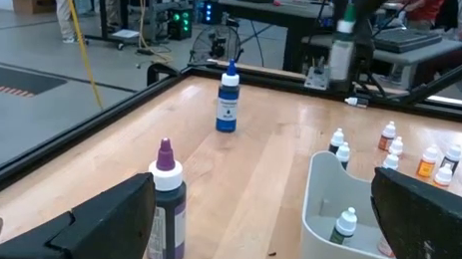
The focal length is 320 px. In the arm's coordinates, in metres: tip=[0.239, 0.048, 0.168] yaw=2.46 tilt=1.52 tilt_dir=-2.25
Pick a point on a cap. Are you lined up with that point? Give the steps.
Cap: pixel (444, 174)
Where the gripper would land if it went straight down: below the picture
Gap right in the picture ≈ 0.260 m
Gap up in the picture ≈ 0.240 m
Picture right, in the arm's axes = (cos(yaw), sin(yaw)) = (cos(2.46), sin(2.46)) = (-0.777, 0.630)
Picture up, in the arm's axes = (-sin(yaw), cos(yaw)) = (-0.630, -0.777)
Move = gap right × picture right + gap up × picture up = 0.260 × (-0.777, 0.630) + 0.240 × (-0.630, -0.777) = (-0.353, -0.023) m
Goal = tip + move = (0.239, 0.048) + (-0.353, -0.023) = (-0.114, 0.025) m
Distance to move = √((-0.353)² + (-0.023)²) = 0.354 m
Lined up (within 0.02 m)? 0.354 ≥ 0.02, so no
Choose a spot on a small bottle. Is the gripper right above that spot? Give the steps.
Small bottle: pixel (230, 88)
Where the gripper would land if it went straight down: below the picture
Gap right in the picture ≈ -0.007 m
Gap up in the picture ≈ 0.375 m
Picture right, in the arm's axes = (cos(yaw), sin(yaw)) = (cos(2.46), sin(2.46)) = (-0.777, 0.630)
Picture up, in the arm's axes = (-sin(yaw), cos(yaw)) = (-0.630, -0.777)
Move = gap right × picture right + gap up × picture up = -0.007 × (-0.777, 0.630) + 0.375 × (-0.630, -0.777) = (-0.231, -0.296) m
Goal = tip + move = (0.239, 0.048) + (-0.231, -0.296) = (0.008, -0.248) m
Distance to move = √((-0.231)² + (-0.296)²) = 0.375 m
Lined up (within 0.02 m)? 0.375 ≥ 0.02, so no
